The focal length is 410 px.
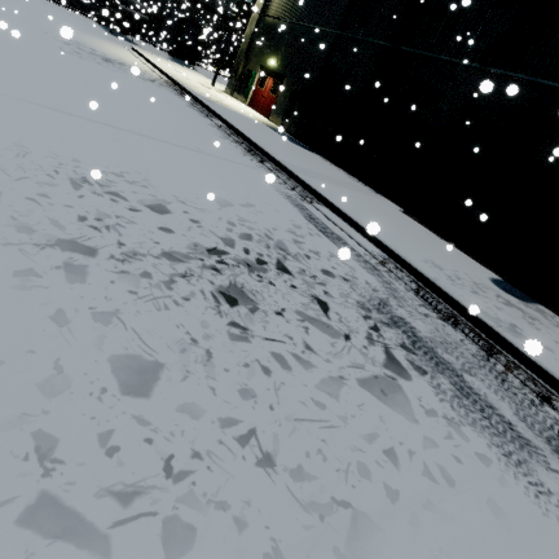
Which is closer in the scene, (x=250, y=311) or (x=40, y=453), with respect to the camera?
(x=40, y=453)

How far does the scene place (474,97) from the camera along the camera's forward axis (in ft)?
39.5

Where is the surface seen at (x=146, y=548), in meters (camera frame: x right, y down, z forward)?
(-0.68, 1.36, 2.31)

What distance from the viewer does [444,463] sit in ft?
12.6

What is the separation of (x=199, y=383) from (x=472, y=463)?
8.72ft

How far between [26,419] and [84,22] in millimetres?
38164

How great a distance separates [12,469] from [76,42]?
2227 centimetres

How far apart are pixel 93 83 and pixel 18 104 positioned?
5298mm

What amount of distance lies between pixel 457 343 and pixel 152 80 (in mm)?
17414

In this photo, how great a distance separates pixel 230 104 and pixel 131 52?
9.84 m

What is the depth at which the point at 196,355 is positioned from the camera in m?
3.71

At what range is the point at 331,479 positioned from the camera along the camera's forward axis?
3174 mm

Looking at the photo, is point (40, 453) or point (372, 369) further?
point (372, 369)

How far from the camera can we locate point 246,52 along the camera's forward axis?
2350 cm

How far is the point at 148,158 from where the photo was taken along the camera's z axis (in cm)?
795

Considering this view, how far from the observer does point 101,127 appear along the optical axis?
27.9ft

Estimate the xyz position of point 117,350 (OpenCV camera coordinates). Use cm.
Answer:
(-127, 53, 338)

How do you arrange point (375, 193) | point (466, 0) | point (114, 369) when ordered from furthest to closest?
point (375, 193), point (466, 0), point (114, 369)

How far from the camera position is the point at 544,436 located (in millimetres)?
4987

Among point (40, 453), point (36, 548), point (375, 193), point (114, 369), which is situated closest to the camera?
point (36, 548)

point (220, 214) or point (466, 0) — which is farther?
point (466, 0)

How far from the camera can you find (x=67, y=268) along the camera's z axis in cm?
402

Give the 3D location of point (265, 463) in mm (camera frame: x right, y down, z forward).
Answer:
(-88, 1273, 3058)
